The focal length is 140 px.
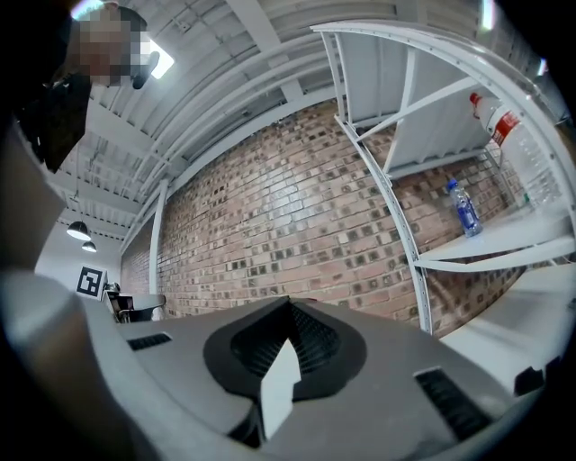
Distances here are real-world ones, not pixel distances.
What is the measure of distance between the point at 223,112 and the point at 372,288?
1802 millimetres

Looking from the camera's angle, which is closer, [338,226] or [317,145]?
[338,226]

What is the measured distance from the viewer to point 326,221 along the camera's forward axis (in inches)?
26.61

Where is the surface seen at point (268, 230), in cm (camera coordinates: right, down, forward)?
(-11.0, 2.6, 79.3)

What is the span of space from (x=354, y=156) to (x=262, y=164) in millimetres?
641

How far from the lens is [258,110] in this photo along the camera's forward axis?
55.37 inches

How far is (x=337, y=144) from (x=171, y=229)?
6.225 ft

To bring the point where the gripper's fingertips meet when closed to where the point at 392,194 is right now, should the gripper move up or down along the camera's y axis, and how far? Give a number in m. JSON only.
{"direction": "up", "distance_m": 0.200}

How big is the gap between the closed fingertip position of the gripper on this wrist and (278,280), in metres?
0.632

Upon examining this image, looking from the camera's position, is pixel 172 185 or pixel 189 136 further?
pixel 172 185

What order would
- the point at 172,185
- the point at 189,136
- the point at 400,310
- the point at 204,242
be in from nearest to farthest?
1. the point at 400,310
2. the point at 204,242
3. the point at 189,136
4. the point at 172,185

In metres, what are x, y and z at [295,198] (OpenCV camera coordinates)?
(0.048, -0.163, 0.779)

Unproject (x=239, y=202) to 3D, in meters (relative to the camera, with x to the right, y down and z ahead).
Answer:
(-0.346, -0.178, 0.952)

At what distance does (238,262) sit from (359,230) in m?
0.725

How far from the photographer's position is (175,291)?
1.069 metres

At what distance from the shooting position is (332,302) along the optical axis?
56.4 cm

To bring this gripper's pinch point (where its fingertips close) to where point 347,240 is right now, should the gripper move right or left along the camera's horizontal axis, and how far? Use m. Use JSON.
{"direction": "right", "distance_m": 0.294}

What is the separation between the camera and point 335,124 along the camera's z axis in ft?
2.661

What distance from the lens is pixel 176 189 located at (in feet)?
5.073

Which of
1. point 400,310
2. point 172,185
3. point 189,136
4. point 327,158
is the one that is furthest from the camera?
point 172,185

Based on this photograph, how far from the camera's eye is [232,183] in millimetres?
1046

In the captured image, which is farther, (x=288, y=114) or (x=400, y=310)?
(x=288, y=114)

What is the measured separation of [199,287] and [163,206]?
128.7cm

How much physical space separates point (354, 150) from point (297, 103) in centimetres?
84.7

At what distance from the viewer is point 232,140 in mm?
1253

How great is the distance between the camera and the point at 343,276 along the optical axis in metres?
0.578

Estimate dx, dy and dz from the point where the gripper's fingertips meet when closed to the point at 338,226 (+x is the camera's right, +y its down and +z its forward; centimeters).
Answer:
(26.0, -5.3, 53.8)
